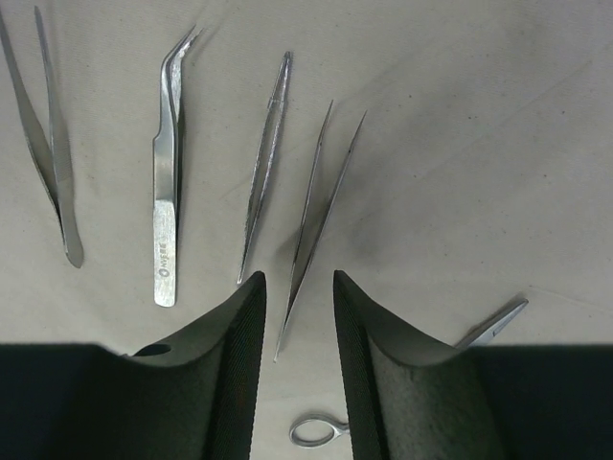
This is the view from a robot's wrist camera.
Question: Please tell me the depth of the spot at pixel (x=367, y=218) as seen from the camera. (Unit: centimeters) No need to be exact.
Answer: 14

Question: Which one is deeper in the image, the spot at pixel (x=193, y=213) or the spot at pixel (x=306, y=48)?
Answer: spot at pixel (x=193, y=213)

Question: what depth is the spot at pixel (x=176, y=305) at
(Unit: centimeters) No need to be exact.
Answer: 17

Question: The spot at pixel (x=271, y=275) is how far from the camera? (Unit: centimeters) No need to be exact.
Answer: 16

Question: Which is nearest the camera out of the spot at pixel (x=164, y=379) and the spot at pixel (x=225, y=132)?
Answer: spot at pixel (x=164, y=379)

